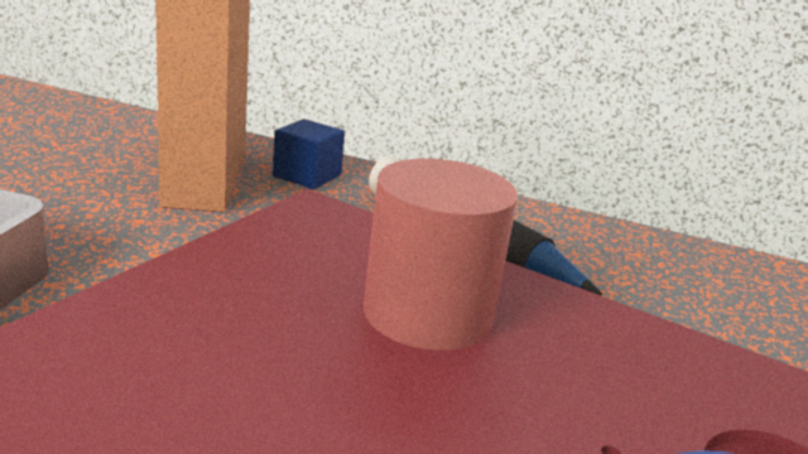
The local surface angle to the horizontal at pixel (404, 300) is 90°.
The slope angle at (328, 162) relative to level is 90°.
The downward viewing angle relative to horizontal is 25°.
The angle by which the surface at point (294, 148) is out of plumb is 0°.
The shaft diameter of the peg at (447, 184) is 40 millimeters.
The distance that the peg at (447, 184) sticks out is 43 millimeters.
